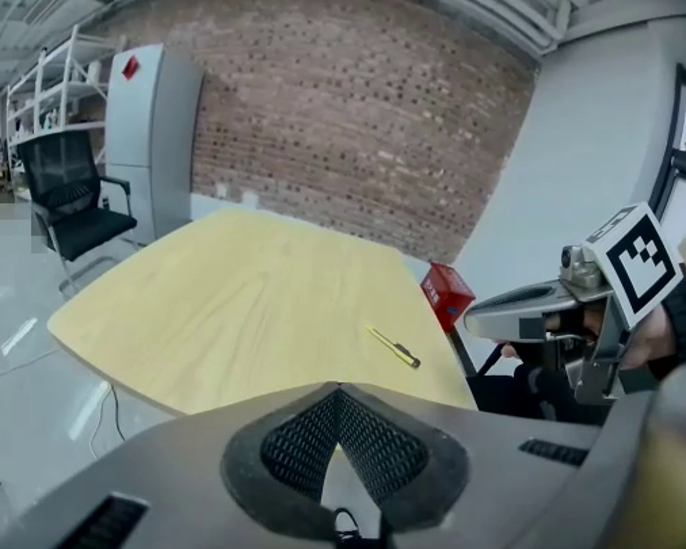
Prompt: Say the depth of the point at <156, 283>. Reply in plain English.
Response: About 24.1cm from the camera.

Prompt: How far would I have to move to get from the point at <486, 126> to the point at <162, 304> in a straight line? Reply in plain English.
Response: About 209.6cm.

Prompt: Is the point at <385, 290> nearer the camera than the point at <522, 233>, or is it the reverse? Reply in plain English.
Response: The point at <385, 290> is closest.

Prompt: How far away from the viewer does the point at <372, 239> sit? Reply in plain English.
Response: Looks like 179.8cm.

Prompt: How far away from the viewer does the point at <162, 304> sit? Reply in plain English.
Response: 21.8cm or so.

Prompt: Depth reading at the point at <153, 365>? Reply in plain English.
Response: Somewhere near 15.2cm.

